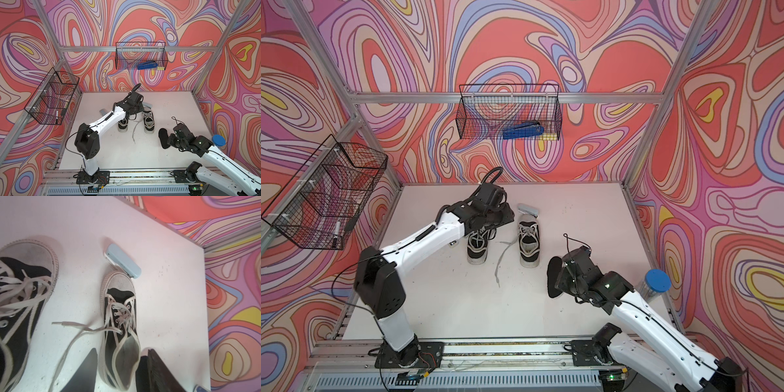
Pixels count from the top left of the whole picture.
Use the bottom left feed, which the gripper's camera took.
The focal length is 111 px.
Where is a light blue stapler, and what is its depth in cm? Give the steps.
Position in the image: (122, 261)
Edge pixels: (107, 247), (138, 277)
Apparent span = √((138 - 107)² + (277 - 247)²) = 43 px
True span ≈ 10.3 cm
Distance = focal length · true span / apparent span = 111 · 10.3 / 43 = 26.6 cm
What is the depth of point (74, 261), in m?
0.259
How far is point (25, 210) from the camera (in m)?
0.224
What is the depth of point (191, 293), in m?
0.472
